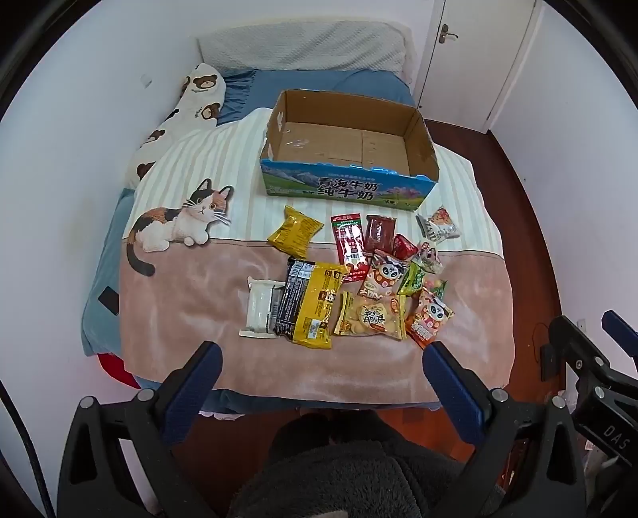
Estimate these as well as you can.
If this image were rotated 180 degrees, on which side of the yellow packet seen at [291, 238] would the orange panda packet seen at [430, 315] be, right or left?
Answer:
left
If a tool must reach the yellow packet seen at [291, 238] from the side facing the orange panda packet seen at [430, 315], is that right or left, from the camera's view?
Answer:
right
